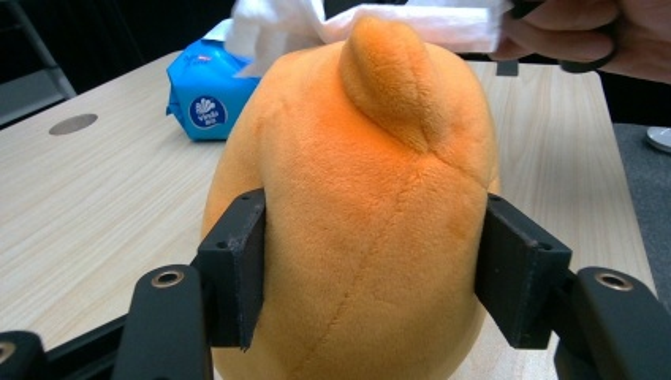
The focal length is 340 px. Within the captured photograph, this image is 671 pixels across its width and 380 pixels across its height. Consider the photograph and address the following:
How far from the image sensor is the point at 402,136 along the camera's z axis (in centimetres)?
7.6

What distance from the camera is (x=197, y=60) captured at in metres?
0.288

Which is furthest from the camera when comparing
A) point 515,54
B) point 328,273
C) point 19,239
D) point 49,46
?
point 49,46

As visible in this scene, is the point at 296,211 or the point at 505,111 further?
the point at 505,111

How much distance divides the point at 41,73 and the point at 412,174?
214.2cm

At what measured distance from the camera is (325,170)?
7.6 centimetres

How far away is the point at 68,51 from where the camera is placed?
1.623m

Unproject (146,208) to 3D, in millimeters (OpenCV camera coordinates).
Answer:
(-140, 13, 253)

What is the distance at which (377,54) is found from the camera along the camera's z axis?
7.3 cm

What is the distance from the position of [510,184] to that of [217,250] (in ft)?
0.710

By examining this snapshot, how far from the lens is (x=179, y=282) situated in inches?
2.44

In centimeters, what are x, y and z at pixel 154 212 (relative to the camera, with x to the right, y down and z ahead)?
(-13.1, 1.6, 24.7)

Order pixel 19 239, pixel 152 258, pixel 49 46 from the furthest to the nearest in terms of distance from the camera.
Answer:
pixel 49 46 → pixel 19 239 → pixel 152 258

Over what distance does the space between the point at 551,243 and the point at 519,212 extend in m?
0.015

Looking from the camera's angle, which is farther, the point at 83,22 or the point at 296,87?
the point at 83,22

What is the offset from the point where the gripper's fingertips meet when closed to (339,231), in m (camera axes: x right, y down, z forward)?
(-0.009, 0.002, -0.039)

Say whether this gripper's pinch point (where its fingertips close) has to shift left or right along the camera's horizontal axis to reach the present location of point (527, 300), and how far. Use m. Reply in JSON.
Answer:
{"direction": "right", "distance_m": 0.030}

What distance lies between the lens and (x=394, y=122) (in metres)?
0.075

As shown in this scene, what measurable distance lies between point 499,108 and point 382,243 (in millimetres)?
288

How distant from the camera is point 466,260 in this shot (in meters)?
0.078

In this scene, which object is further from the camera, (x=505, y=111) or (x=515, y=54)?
(x=505, y=111)

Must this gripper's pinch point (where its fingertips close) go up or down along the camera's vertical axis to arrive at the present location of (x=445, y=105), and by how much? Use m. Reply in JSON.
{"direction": "up", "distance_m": 0.026}

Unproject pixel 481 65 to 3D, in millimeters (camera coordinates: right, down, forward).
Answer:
(167, -142, 390)

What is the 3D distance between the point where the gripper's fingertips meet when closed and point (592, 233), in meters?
0.156

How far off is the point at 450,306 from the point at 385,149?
3.9 cm

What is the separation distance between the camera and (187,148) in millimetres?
315

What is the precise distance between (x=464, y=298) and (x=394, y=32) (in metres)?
0.063
